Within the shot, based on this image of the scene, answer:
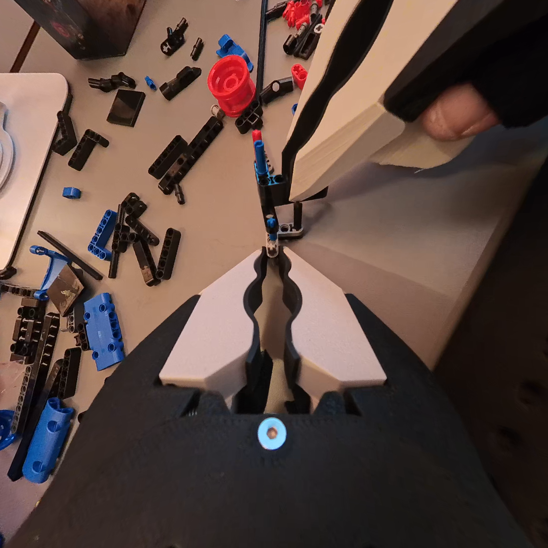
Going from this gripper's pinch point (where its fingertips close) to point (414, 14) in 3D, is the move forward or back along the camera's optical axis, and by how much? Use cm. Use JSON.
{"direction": "back", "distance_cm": 9.2}

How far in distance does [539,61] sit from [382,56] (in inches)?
1.43

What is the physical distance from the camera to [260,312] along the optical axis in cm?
15.3

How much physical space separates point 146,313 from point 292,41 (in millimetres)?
227

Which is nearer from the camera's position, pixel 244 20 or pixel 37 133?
pixel 244 20

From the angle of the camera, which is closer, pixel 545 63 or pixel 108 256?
pixel 545 63

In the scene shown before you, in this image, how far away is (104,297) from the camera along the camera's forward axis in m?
0.184

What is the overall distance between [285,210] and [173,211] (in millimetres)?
92

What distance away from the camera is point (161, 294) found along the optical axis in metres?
0.177

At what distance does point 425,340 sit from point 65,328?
272 mm

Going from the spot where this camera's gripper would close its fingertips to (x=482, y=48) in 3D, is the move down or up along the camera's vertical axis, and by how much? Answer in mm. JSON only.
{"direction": "up", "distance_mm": 35}

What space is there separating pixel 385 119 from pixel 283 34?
0.564ft

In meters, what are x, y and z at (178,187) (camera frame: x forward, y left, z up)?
(0.179, 0.074, 0.067)

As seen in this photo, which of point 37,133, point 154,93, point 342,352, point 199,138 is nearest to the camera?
point 342,352

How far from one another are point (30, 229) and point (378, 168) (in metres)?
0.321

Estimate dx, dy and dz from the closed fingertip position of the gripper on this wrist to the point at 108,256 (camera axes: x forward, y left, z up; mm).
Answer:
(37, 136, -1)

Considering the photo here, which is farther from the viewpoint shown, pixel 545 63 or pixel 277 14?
pixel 277 14

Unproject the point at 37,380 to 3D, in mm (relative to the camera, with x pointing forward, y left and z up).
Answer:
(192, 198, -89)

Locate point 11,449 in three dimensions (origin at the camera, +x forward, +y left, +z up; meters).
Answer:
(0.199, 0.227, -0.152)

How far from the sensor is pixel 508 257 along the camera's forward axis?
11.2cm

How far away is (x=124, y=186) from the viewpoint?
0.662 ft

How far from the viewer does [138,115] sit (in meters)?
0.208

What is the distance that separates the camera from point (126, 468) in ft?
0.145

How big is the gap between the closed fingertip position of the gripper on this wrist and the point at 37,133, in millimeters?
294

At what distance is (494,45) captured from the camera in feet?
0.186

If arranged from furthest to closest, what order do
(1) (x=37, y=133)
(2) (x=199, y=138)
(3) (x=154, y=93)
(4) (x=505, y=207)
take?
(1) (x=37, y=133) > (3) (x=154, y=93) > (2) (x=199, y=138) > (4) (x=505, y=207)

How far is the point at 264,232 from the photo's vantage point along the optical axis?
0.160 m
